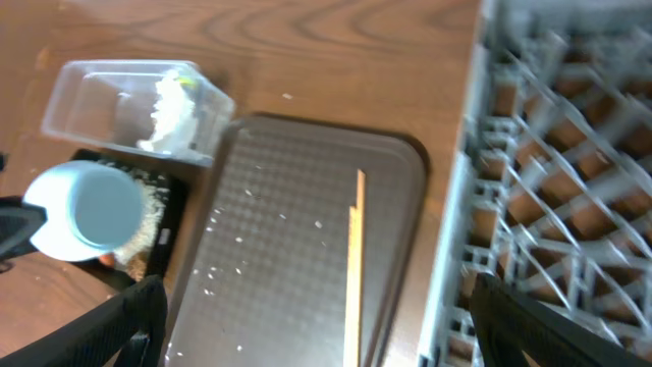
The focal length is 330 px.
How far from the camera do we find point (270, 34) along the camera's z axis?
0.517m

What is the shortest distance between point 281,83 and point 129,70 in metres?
0.254

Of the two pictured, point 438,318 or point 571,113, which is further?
point 571,113

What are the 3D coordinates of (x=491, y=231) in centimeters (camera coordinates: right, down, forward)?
(16.8, 5.0, 32.8)

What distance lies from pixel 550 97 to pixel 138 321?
0.385 metres

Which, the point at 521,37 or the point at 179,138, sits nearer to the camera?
the point at 521,37

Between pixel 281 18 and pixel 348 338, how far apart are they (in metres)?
0.462

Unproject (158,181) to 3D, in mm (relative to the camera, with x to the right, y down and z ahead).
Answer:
(-269, 0, 538)

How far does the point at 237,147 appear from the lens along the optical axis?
49.0 centimetres

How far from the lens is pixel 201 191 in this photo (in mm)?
503

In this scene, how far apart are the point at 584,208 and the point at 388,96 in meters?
0.234

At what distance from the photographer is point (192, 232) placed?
489 millimetres

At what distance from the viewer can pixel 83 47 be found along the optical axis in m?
0.745

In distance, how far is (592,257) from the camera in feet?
0.931

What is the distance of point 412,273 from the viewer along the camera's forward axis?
1.170 feet

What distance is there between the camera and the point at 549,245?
299mm

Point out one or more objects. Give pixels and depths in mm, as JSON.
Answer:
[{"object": "cup", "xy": [87, 208], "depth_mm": 358}, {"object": "chopsticks", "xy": [357, 256], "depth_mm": 381}, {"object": "tub", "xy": [113, 102], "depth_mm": 633}]

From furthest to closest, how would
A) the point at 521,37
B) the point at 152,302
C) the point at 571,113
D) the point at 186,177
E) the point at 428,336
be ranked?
the point at 186,177 → the point at 521,37 → the point at 571,113 → the point at 428,336 → the point at 152,302
